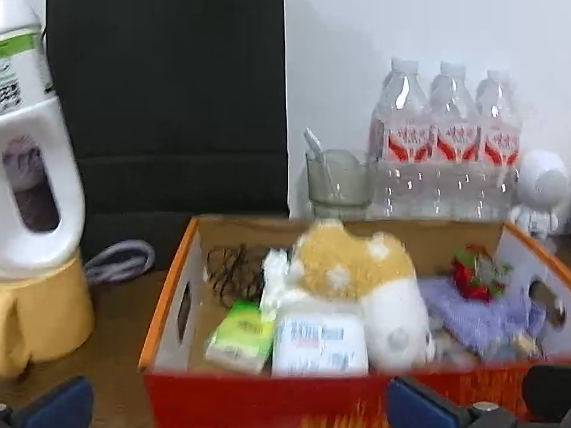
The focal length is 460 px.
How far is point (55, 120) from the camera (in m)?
0.308
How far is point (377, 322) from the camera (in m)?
0.323
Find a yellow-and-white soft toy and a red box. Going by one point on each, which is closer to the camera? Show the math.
Yellow-and-white soft toy: at (367, 274), depth ≈ 34.5 cm
Red box: at (206, 406), depth ≈ 24.9 cm
Compare the depths: 24.9 < 34.5
Closer: red box
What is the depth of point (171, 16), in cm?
39.9
